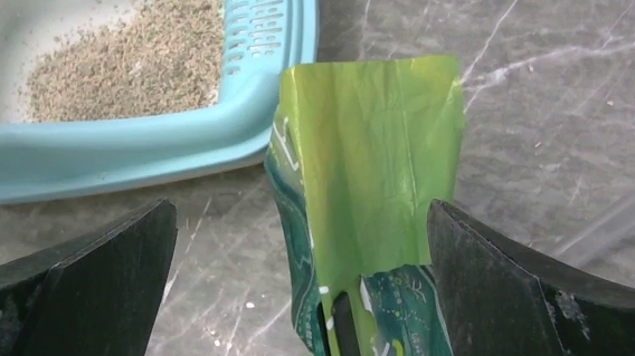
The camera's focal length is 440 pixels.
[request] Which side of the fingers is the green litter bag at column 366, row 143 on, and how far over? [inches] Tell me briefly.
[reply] Best guess: 1.3 in to the right.
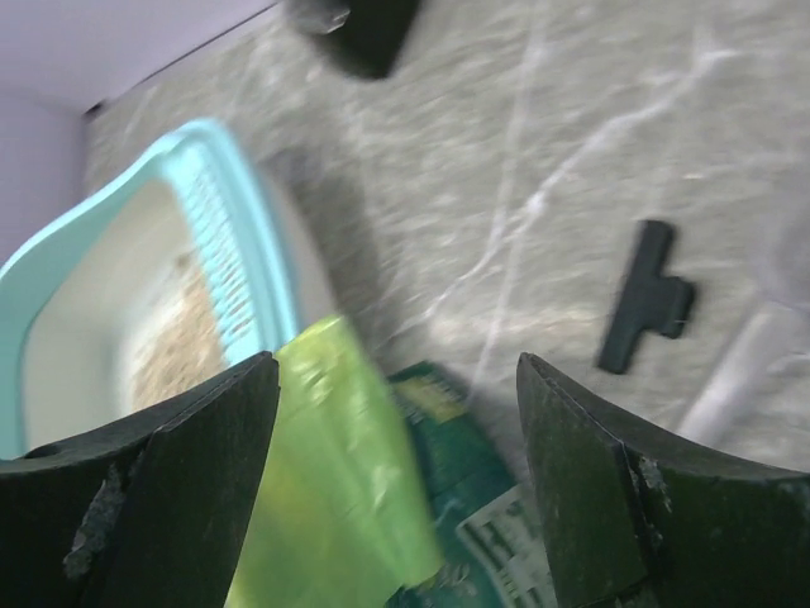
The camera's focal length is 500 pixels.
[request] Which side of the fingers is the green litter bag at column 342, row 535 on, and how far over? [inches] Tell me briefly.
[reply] Best guess: 1.1 in to the left.
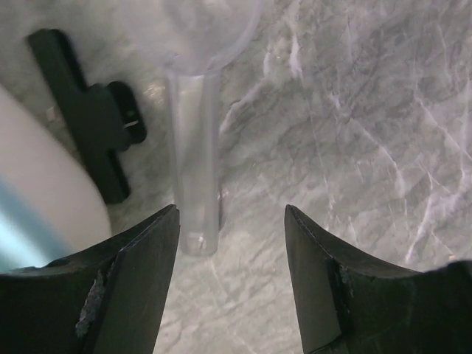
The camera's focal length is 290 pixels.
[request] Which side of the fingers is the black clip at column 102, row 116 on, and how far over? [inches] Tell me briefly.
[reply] Best guess: 2.7 in to the left.
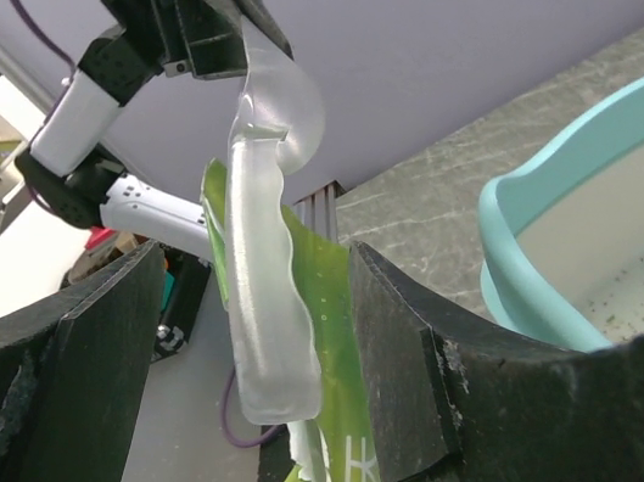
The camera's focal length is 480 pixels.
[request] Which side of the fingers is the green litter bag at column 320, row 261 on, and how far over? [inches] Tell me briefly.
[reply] Best guess: 1.6 in to the right.
